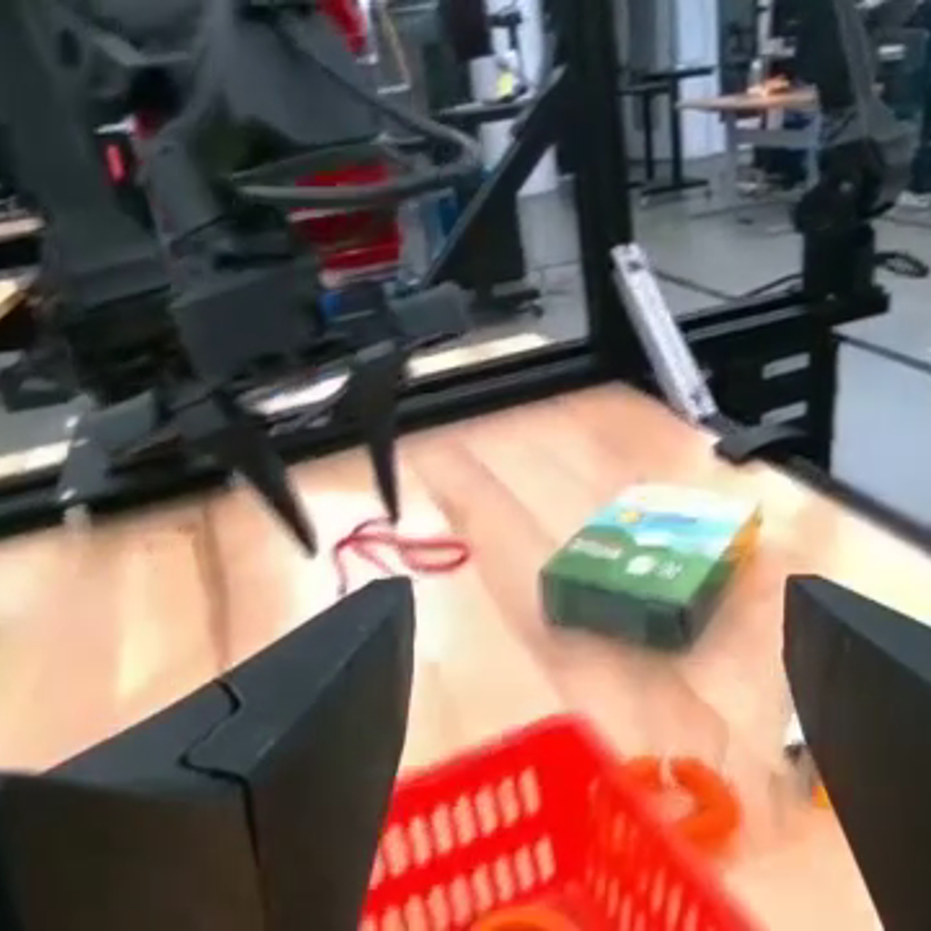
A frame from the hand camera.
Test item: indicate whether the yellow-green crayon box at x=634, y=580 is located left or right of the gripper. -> Right
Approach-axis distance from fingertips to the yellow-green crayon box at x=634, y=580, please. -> 9.4 in
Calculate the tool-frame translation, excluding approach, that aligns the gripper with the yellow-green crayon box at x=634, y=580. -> Right by 1.4 in, down by 4.6 in
